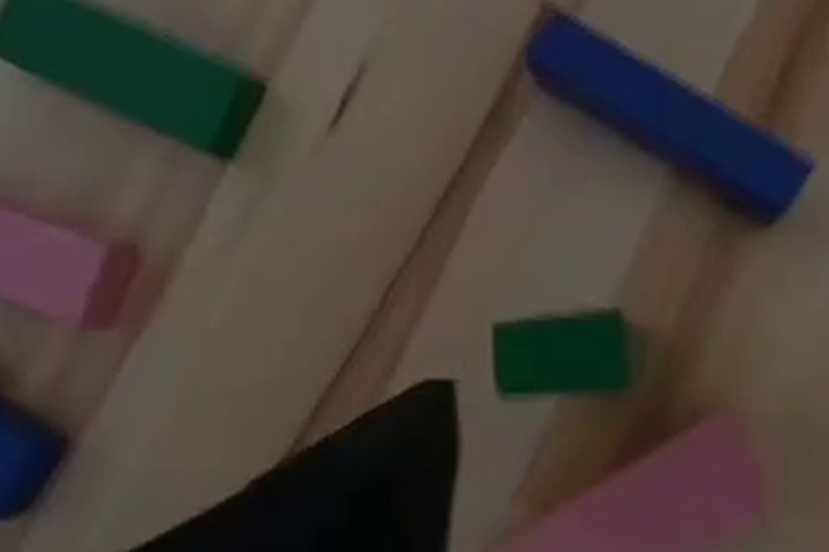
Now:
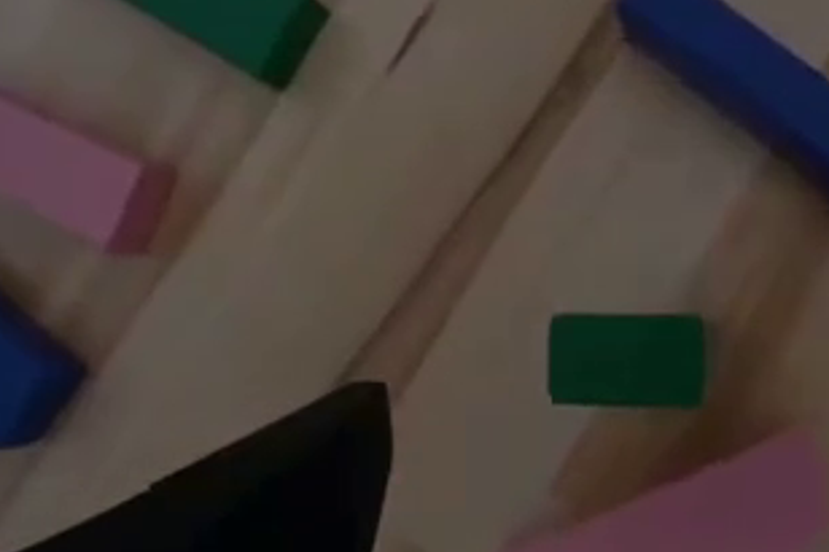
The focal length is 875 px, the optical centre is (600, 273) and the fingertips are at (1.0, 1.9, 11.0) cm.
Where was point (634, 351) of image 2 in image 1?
[567, 348]
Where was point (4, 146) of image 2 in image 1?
out of view
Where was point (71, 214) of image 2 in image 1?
[41, 296]
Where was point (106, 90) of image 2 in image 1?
[65, 179]
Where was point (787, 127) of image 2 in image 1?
[685, 149]
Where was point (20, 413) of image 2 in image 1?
[6, 487]
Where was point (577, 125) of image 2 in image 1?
[502, 162]
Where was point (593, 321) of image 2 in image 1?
[530, 326]
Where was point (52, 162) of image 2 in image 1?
[20, 250]
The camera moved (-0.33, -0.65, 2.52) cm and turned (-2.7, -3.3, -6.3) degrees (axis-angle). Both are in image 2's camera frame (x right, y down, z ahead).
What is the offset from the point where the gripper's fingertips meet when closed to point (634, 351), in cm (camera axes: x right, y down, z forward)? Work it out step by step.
Match in image 1: (567, 348)
Lens distortion: small
Without the rotation = (567, 348) rotated by (2.7, 3.3, 6.3) degrees = (612, 305)
Disparity in y = 305 - 351 = -46 px
Pixels from centre = 305 - 273 = 32 px
Depth = (focal length × move down - pixels from centre × move ahead) / disparity = (875 × (-0.65) - 32 × 2.52) / (-46) = (-568.75 - 80.64) / (-46) = -649.39 / (-46) = 14.1 cm
Right of the camera = (x - centre x) × depth / focal length = (634 - 600) × 14.1 / 875 = 0.5 cm
Down from the camera = (y - centre y) × depth / focal length = (351 - 273) × 14.1 / 875 = 1.3 cm
From the fingertips = (right, down, depth) - fingertips = (0.5, 1.3, 14.1) - (1.0, 1.9, 11.0) = (-0.5, -0.6, 3.1) cm
Is that point where the fingertips would close? no
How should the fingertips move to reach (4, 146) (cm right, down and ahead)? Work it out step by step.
Match in image 1: out of view, so can't triangulate
Depth ≈ 23.0 cm
Right of the camera ≈ -15.9 cm
Down from the camera ≈ -3.4 cm
From the fingertips = (right, down, depth) - fingertips = (-15.9, -3.4, 23.0) - (1.0, 1.9, 11.0) = (-16.9, -5.3, 12.0) cm
Is that point where the fingertips would close? no
